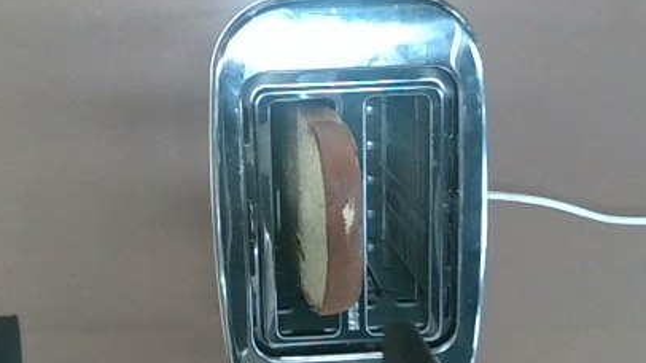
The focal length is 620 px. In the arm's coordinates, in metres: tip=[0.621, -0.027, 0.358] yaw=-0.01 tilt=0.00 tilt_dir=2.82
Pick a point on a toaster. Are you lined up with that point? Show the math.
Toaster: pixel (342, 31)
Going straight down, the gripper lands at: (227, 180)
Gap right in the picture: about 0.063 m
Gap up in the picture: about 0.082 m
Picture right, in the arm's axes = (cos(yaw), sin(yaw)) = (cos(-0.01), sin(-0.01)) = (1.000, -0.010)
Picture up, in the arm's axes = (-sin(yaw), cos(yaw)) = (0.010, 1.000)
Move = gap right * picture right + gap up * picture up = 0.063 * (1.000, -0.010) + 0.082 * (0.010, 1.000) = (0.064, 0.081) m
Goal = tip + move = (0.621, -0.027) + (0.064, 0.081) = (0.685, 0.054) m
Distance to move = sqrt(0.064^2 + 0.081^2) = 0.103 m
Lined up (within 0.02 m)? 0.103 >= 0.02, so no
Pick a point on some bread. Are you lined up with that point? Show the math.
Bread: pixel (328, 212)
Going straight down, the gripper lands at: (227, 180)
Gap right in the picture: about 0.049 m
Gap up in the picture: about -0.005 m
Picture right, in the arm's axes = (cos(yaw), sin(yaw)) = (cos(-0.01), sin(-0.01)) = (1.000, -0.010)
Picture up, in the arm's axes = (-sin(yaw), cos(yaw)) = (0.010, 1.000)
Move = gap right * picture right + gap up * picture up = 0.049 * (1.000, -0.010) + (-0.005) * (0.010, 1.000) = (0.049, -0.005) m
Goal = tip + move = (0.621, -0.027) + (0.049, -0.005) = (0.670, -0.032) m
Distance to move = sqrt(0.049^2 + (-0.005)^2) = 0.049 m
Lined up (within 0.02 m)? 0.049 >= 0.02, so no
